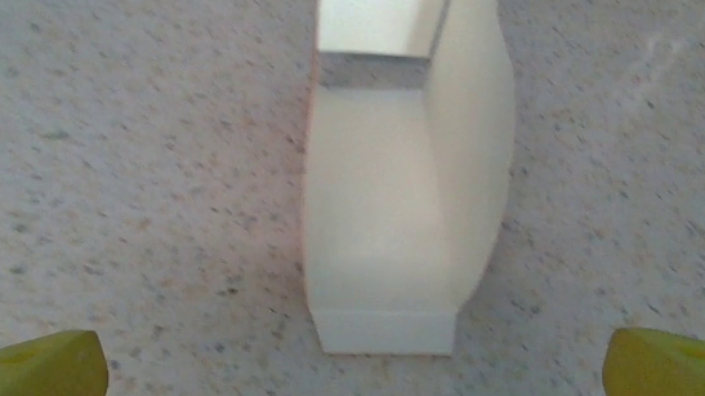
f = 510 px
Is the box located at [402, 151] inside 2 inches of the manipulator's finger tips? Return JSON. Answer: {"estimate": false}
